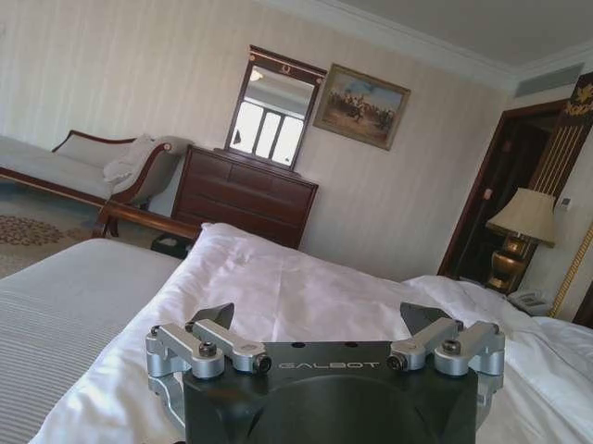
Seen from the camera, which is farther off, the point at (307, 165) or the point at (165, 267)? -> point at (307, 165)
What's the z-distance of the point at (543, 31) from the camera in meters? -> 2.74
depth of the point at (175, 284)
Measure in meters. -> 1.02
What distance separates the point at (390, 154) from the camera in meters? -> 3.63
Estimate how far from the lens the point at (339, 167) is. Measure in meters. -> 3.63
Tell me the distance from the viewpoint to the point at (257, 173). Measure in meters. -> 3.15
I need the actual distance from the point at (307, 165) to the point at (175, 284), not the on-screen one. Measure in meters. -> 2.74
